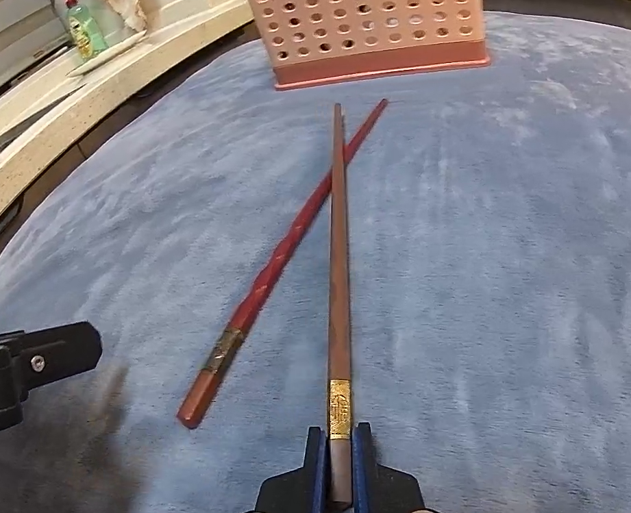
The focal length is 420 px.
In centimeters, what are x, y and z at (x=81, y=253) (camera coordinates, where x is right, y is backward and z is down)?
(-15.4, -25.2, -0.8)

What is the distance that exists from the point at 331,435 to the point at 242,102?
0.317 meters

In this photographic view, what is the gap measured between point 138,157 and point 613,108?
368mm

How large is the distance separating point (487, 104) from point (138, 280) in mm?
234

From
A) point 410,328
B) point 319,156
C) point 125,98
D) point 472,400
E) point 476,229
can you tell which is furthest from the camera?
point 125,98

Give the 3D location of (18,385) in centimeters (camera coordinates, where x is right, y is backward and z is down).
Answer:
(-9.4, -10.5, 3.5)

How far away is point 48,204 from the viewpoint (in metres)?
0.353

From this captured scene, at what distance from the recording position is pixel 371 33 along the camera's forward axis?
306 millimetres

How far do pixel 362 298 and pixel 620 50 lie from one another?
402 mm

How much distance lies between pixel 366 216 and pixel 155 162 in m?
0.203

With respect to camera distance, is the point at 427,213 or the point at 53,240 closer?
the point at 427,213

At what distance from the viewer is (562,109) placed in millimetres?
231

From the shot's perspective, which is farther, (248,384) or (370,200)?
(370,200)

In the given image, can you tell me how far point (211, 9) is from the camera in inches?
30.82

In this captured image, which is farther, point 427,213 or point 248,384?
point 427,213

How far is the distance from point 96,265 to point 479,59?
1.055 feet

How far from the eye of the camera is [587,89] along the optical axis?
24.8 centimetres

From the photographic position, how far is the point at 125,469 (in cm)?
13.0

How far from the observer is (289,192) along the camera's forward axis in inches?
8.81

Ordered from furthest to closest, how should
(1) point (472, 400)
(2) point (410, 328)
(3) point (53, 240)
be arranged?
1. (3) point (53, 240)
2. (2) point (410, 328)
3. (1) point (472, 400)

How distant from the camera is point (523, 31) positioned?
376 mm

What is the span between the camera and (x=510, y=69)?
0.293 meters

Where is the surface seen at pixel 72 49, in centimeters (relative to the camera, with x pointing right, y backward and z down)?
(-66.5, -93.5, -60.4)
